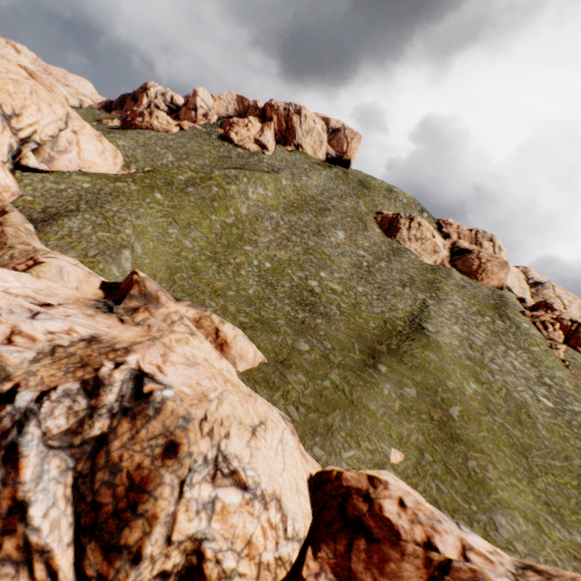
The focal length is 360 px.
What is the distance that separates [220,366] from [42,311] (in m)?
10.8

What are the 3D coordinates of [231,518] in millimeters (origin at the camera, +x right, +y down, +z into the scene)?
(-1803, 6895, 11181)

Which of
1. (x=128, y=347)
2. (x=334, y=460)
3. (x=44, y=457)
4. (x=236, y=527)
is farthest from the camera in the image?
(x=334, y=460)

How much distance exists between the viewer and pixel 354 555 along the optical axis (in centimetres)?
1227

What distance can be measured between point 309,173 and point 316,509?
70923 mm

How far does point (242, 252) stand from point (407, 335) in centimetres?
2002

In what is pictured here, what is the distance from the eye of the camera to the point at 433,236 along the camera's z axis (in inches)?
2656

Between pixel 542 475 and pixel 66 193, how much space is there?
44.6 meters

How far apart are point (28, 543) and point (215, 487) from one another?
477cm

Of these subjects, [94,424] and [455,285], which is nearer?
[94,424]

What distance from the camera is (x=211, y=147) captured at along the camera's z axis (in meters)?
74.3

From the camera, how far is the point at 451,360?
109 ft

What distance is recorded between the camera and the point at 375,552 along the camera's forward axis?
12.2 meters

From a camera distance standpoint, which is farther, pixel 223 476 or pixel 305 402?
pixel 305 402

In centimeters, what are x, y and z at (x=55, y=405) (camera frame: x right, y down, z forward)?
(-715, 347, 1083)

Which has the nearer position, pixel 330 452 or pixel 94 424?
pixel 94 424

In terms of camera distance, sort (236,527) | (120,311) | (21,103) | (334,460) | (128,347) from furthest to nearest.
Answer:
(21,103) > (120,311) > (334,460) > (128,347) > (236,527)

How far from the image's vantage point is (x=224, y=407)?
13132 mm

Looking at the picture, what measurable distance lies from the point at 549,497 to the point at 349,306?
21296 millimetres

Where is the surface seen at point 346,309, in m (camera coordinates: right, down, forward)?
(5.79, 1.85, 38.07)

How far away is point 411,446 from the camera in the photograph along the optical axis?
903 inches

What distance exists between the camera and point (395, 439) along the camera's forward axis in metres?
23.0

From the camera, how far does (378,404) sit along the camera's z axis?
83.3 ft
